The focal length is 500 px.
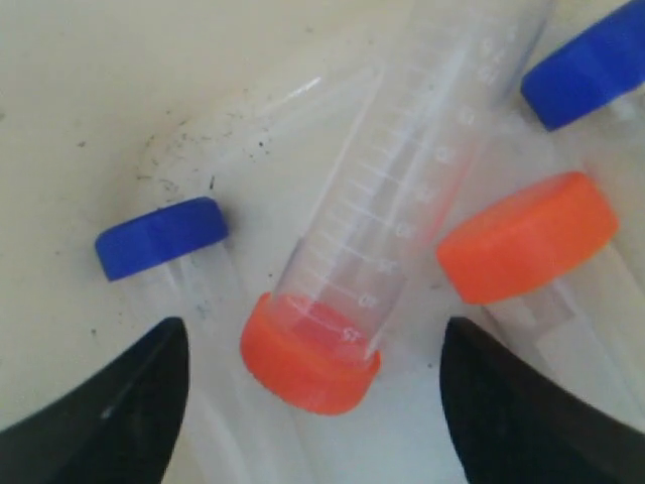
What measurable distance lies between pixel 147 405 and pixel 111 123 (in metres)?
0.068

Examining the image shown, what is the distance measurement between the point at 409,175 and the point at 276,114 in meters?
0.041

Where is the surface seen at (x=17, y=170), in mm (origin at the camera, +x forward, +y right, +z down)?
(112, -68, -11)

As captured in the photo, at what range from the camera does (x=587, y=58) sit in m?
0.094

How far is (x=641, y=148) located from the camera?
10.8 centimetres

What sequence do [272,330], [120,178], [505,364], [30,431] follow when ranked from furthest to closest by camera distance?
[120,178], [272,330], [505,364], [30,431]

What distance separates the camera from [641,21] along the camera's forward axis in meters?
0.088

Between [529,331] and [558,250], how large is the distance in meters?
0.039

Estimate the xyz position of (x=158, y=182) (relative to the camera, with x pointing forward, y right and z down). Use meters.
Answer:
(0.149, -0.049, -0.012)

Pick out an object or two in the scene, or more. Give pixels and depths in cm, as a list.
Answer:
- orange screw cap (310, 364): 11.1 cm

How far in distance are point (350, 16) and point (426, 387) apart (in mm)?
98

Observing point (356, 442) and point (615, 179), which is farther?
point (356, 442)

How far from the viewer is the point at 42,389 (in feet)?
0.388

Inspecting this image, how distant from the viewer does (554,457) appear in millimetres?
69

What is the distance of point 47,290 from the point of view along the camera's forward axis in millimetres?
127

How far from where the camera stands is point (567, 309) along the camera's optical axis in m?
0.118

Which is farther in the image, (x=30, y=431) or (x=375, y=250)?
(x=375, y=250)

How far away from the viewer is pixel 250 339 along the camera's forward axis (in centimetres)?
11.8
